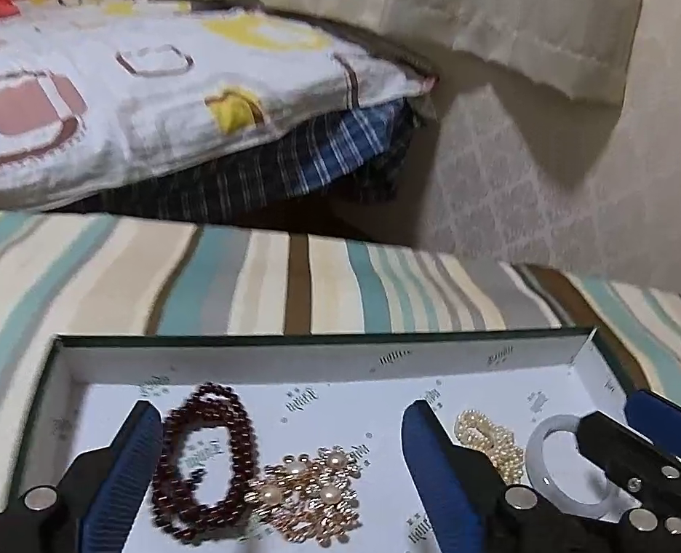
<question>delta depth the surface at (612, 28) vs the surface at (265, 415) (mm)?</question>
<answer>Around 321 millimetres, I think.</answer>
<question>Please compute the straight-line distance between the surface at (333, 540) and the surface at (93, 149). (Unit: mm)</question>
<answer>Best guess: 471 millimetres.</answer>
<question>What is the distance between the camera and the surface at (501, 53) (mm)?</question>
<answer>Maybe 702 millimetres.</answer>
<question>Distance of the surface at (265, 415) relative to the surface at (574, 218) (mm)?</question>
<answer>~774 millimetres</answer>
